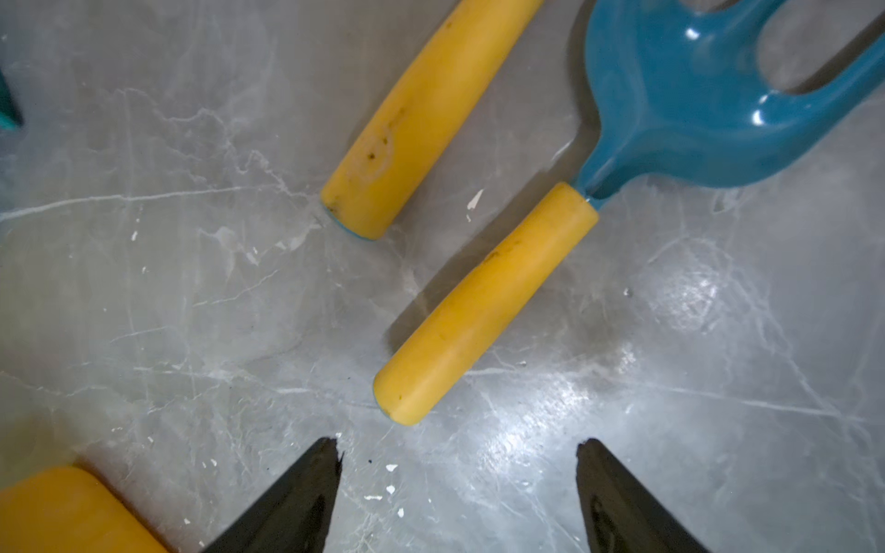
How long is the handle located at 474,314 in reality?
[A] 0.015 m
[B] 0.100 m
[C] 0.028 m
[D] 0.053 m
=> [B] 0.100 m
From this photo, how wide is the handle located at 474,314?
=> 0.021 m
